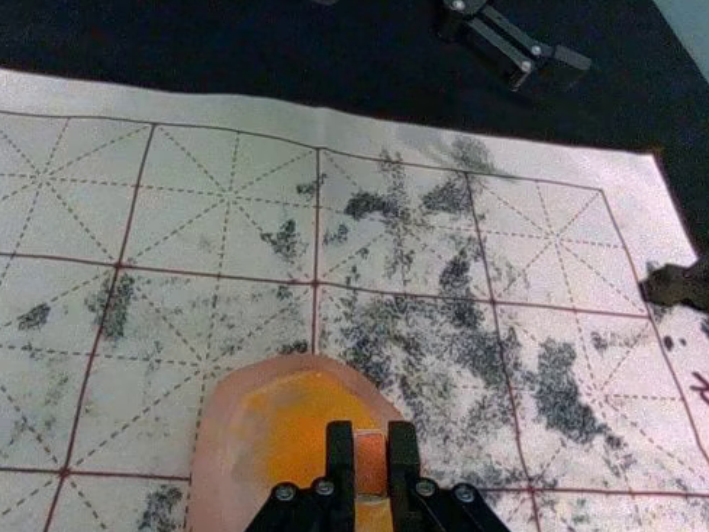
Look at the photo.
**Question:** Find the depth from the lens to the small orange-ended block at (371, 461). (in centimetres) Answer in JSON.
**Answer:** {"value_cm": 16.0}

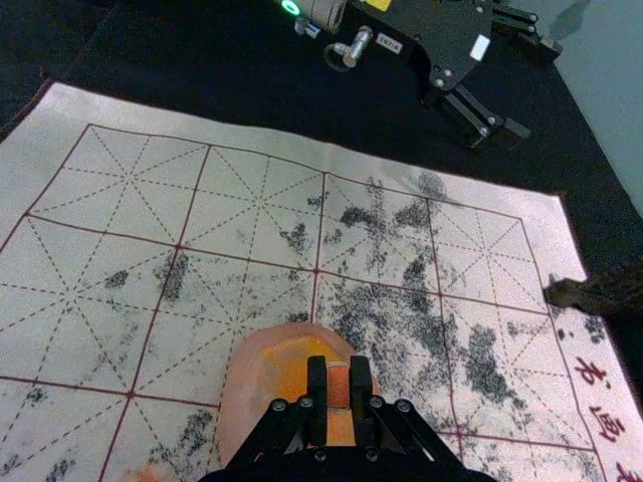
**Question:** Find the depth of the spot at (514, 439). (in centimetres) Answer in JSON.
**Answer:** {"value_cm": 25.3}

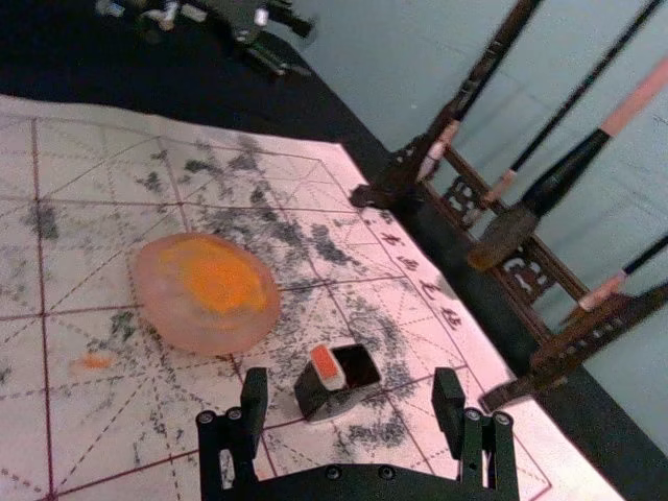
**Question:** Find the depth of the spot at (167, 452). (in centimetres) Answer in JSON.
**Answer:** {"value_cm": 20.8}

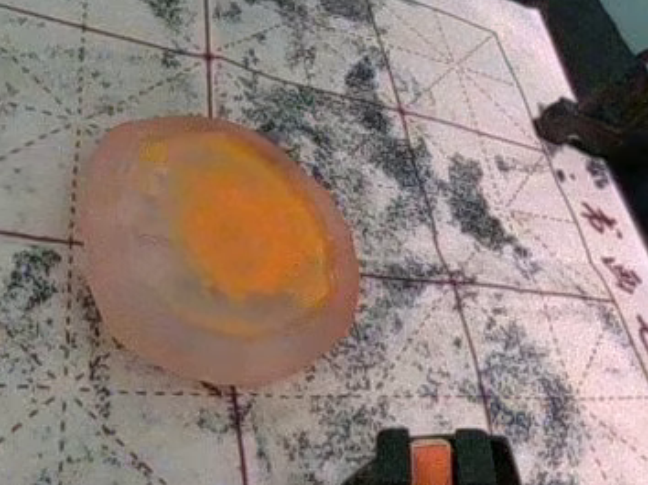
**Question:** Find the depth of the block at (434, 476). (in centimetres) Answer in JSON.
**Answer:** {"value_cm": 15.8}

